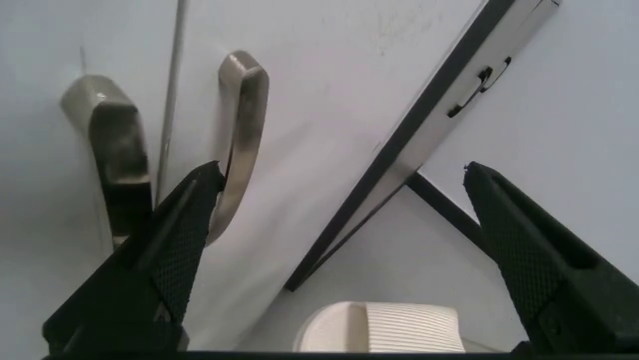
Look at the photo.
distance camera the spot at (x=63, y=250)

121 mm

How far is the spot at (x=28, y=300) located from the spot at (x=63, y=250)?

25 mm

From where this photo was taken, how far away is the spot at (x=61, y=238)?

118 mm

I'm trying to tell which is farther from the camera, the spot at (x=137, y=190) or the spot at (x=28, y=300).

the spot at (x=28, y=300)

